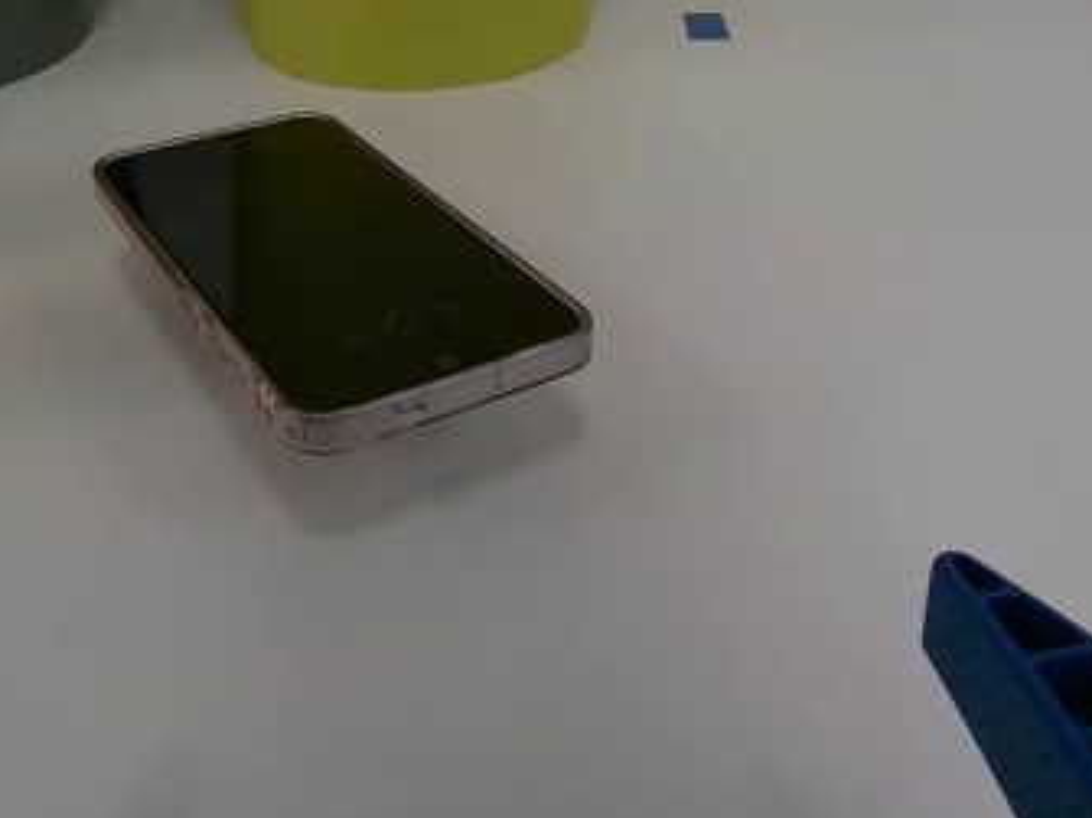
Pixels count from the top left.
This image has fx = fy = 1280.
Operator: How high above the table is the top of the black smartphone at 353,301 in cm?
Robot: Its top is 4.0 centimetres up.
